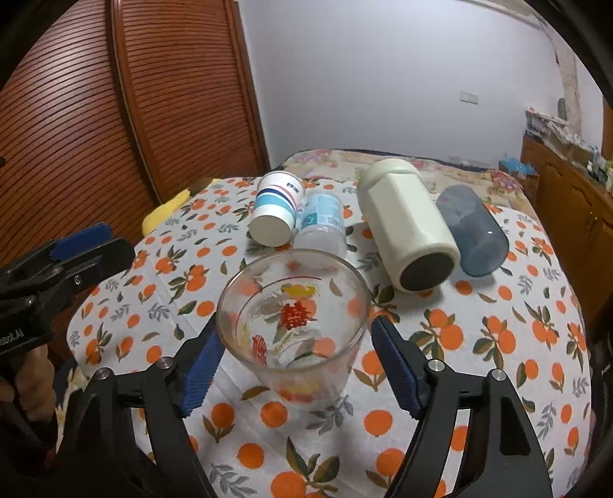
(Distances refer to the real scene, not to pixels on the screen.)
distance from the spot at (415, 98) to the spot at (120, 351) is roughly 223.0 cm
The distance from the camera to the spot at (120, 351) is 19.1 cm.
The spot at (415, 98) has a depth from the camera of 147.4 cm.
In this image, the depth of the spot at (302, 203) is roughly 28.7 cm.
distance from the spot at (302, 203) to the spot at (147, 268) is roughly 24.4 cm
